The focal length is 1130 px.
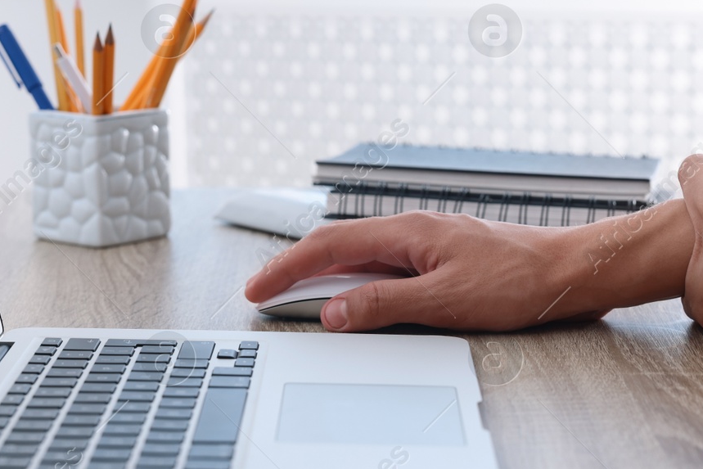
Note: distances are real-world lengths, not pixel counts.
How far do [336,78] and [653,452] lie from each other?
1615mm

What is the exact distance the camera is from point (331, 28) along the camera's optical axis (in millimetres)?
2081

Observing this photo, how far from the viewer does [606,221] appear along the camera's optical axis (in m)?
0.83

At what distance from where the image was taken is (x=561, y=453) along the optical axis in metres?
0.56

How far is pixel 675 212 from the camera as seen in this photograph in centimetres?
83

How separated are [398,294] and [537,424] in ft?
0.58

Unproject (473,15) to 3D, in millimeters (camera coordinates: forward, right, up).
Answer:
(2032, 221, 397)

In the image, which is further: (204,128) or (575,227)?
(204,128)

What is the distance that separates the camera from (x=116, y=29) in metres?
2.28

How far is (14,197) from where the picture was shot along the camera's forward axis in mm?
1175

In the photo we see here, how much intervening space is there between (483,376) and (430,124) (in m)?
1.45

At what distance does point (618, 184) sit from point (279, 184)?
4.30 feet

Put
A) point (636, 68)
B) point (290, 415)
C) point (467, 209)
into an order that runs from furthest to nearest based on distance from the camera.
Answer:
1. point (636, 68)
2. point (467, 209)
3. point (290, 415)

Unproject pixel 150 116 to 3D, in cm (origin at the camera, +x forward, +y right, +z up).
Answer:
(100, -18, 11)

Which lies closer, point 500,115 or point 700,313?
point 700,313

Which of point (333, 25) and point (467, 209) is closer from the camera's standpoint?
point (467, 209)

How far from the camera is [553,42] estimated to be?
2.00m

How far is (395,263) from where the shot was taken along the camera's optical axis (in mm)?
796

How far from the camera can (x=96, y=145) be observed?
0.97m

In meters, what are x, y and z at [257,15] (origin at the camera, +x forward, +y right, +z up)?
(2.11, -0.18, 0.41)

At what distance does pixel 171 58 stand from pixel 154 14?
1.25m

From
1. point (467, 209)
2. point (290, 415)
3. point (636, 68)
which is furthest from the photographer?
point (636, 68)

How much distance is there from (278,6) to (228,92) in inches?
7.6
